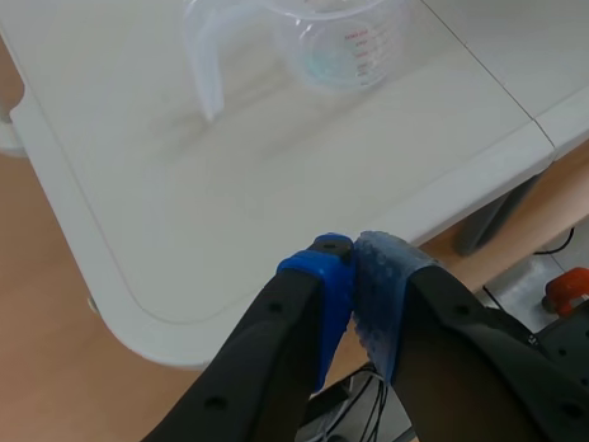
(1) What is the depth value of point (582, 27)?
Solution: 311 millimetres.
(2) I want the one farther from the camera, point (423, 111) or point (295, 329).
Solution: Point (423, 111).
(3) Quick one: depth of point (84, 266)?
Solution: 301 millimetres.
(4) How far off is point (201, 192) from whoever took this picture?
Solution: 309 millimetres.
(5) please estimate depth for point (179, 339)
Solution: 280 millimetres.
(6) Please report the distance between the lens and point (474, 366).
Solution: 76 millimetres.
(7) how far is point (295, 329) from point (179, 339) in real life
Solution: 209 millimetres.
